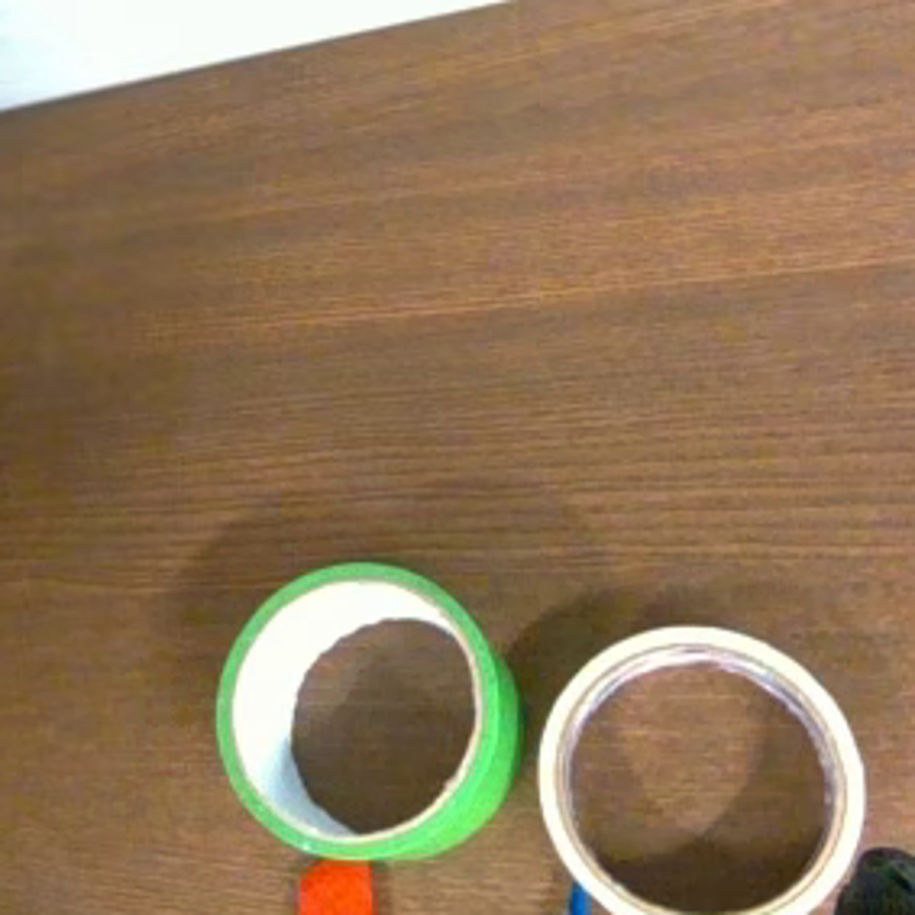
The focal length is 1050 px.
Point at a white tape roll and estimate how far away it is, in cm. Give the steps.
Position in the image: (680, 645)
Opposite edges: (541, 785), (864, 785)
Size in pixels = 864 - 541 = 323 px
Actual size ≈ 9.1 cm
Depth = focal length × actual size / size in pixels = 1050 × 9.1 / 323 = 29.6 cm
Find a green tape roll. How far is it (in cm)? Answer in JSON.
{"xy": [350, 596], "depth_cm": 34.8}
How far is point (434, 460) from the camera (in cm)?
39.5
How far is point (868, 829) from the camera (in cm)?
31.1
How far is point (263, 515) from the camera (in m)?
0.411
